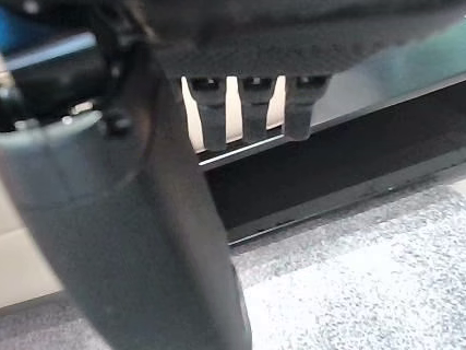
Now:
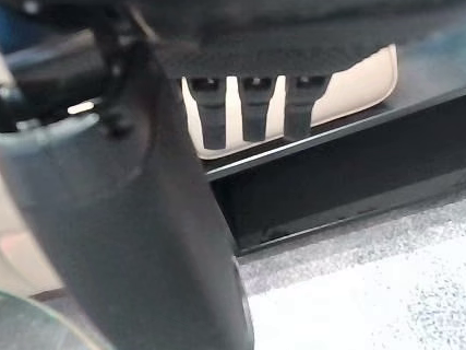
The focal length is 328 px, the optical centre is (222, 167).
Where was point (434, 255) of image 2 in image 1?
[343, 265]
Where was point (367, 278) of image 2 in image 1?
[282, 290]
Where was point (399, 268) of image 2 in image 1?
[312, 279]
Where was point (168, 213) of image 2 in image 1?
on the gripper
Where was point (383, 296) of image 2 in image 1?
[295, 309]
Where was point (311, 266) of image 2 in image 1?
hidden
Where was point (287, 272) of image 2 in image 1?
hidden
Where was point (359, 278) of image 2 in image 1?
[275, 291]
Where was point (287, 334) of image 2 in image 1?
out of view
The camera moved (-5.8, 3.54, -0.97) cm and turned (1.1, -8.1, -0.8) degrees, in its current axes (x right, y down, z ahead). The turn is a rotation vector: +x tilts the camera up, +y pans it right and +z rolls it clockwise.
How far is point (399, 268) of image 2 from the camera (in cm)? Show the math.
Match in image 1: (312, 279)
Lens distortion: small
Without the rotation = (312, 279) rotated by (-1.1, 8.1, 0.8) degrees = (363, 294)
Shift in x = 363 - 399 = -36 px
Pixels from centre = 363 - 222 = 141 px
Depth = (focal length * move right - pixels from centre * move ahead) / shift = (328 * (-5.8) - 141 * (-0.97)) / (-36) = (-1902.4 - (-136.77)) / (-36) = -1765.63 / (-36) = 49.0 cm
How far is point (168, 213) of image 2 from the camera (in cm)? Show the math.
Match in image 1: it moves with the camera, so can't triangulate
Depth by eye: about 6.3 cm
